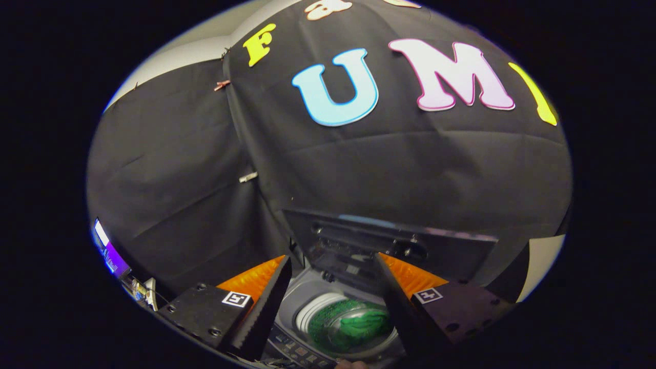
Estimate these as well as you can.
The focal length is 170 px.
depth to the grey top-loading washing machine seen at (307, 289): 343 mm
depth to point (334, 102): 506 mm
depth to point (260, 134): 777 mm
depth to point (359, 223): 189 mm
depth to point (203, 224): 710 mm
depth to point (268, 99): 640 mm
